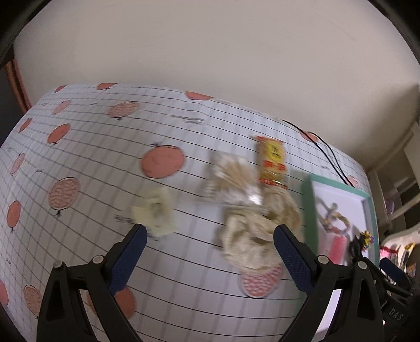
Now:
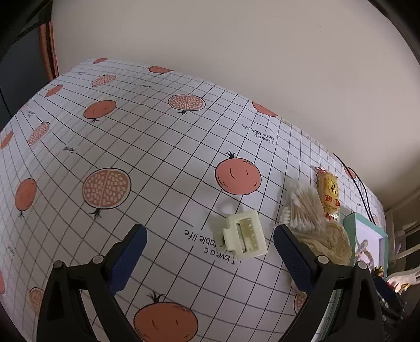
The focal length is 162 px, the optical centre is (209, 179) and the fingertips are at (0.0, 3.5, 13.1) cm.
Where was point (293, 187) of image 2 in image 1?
[217, 160]
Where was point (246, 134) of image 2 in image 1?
[175, 123]
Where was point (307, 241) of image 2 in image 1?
[239, 213]
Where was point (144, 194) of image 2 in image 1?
[88, 192]
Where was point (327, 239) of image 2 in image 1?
[267, 208]
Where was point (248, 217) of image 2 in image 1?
[157, 194]
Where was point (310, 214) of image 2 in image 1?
[238, 183]
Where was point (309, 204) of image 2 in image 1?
[235, 173]
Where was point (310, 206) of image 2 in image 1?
[237, 175]
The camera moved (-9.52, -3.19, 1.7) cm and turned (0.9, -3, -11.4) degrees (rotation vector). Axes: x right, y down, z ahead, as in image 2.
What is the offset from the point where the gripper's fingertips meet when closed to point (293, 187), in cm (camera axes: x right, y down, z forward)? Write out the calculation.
Match in image 1: (217, 160)
Lens distortion: too large to triangulate
Depth: about 21.3 cm
Right of the camera: about 12.3 cm
Down from the camera: about 1.1 cm
Offset = (right, down, depth) - fingertips = (12.3, 1.1, 21.3) - (0.0, 3.5, 13.1) = (12.3, -2.4, 8.2) cm
Between the fingers? no
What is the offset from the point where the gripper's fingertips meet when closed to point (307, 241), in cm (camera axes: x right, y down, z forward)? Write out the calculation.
Match in image 1: (239, 213)
Lens distortion: too large to triangulate
Depth: about 17.5 cm
Right of the camera: about 13.1 cm
Down from the camera: about 8.2 cm
Offset = (right, down, depth) - fingertips = (13.1, 8.2, 17.5) - (0.0, 3.5, 13.1) = (13.1, 4.7, 4.4) cm
Between the fingers? no
